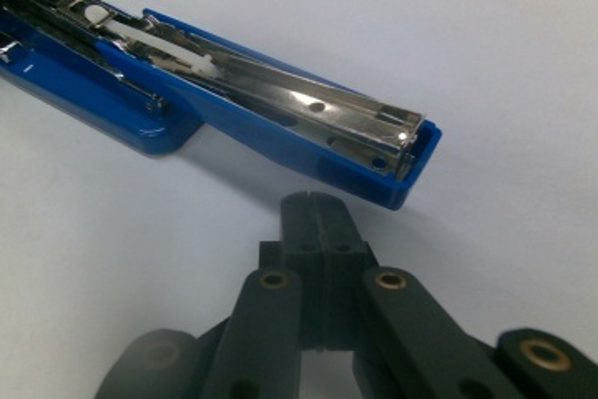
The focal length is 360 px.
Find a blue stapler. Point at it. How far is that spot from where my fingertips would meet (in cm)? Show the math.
Where the fingertips would meet: pixel (305, 220), depth ≈ 11.2 cm
Blue stapler: pixel (142, 73), depth ≈ 12.1 cm
Ahead = object depth − fingertip depth = 12.1 − 11.2 = 0.9 cm
Right of the fingertips ≈ -5.4 cm
Down from the fingertips ≈ -4.8 cm
Distance = √(ahead² + right² + down²) = √(0.9² + (-5.4)² + (-4.8)²) = 7.3 cm
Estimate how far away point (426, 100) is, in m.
0.147
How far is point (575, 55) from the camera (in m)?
0.156
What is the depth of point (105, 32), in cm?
12.8
